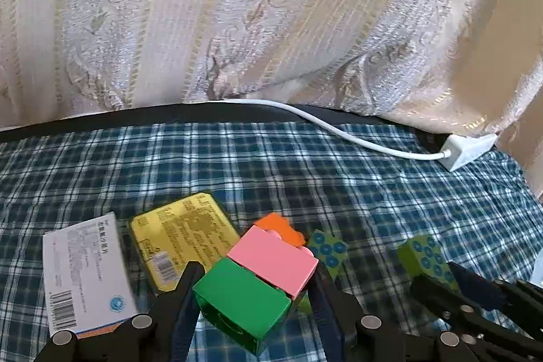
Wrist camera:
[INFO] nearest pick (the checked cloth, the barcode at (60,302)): barcode
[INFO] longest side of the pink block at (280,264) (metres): 0.031
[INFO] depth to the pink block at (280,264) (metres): 0.103
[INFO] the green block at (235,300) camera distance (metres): 0.093
